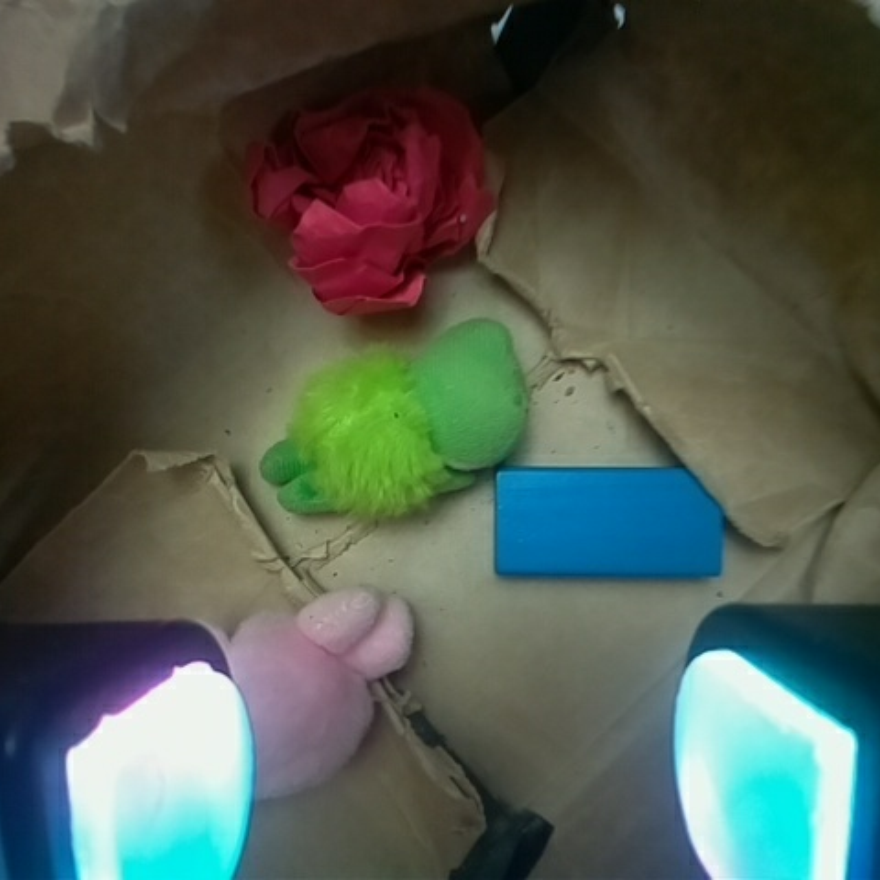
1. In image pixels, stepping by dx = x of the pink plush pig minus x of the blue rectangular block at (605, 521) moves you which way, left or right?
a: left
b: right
a
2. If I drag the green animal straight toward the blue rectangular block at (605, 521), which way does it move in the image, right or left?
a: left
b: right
b
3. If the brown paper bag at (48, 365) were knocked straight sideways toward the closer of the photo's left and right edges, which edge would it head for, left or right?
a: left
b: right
a
